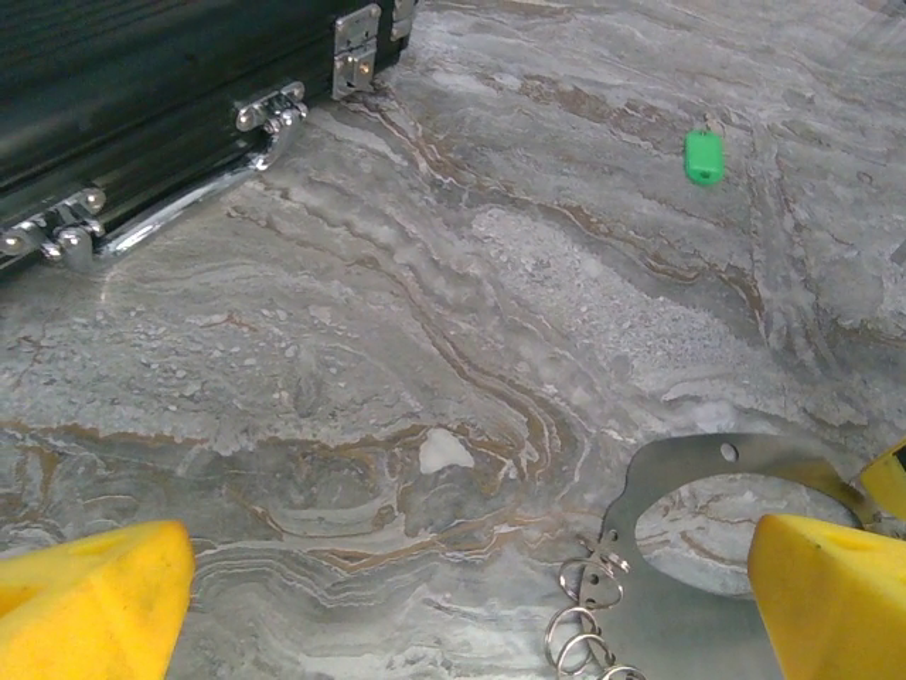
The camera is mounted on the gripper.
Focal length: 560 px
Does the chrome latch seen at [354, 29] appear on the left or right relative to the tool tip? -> Left.
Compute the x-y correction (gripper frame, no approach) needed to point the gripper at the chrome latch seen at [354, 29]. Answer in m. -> Left: 0.050 m, then up: 0.091 m.
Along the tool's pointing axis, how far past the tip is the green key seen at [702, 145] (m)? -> ~0.299 m.
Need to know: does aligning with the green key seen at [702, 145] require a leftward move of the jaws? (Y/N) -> N.
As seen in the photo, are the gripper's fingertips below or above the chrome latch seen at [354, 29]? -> Below.
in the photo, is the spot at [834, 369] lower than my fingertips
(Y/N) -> N.
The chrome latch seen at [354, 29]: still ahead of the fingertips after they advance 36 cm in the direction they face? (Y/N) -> N.
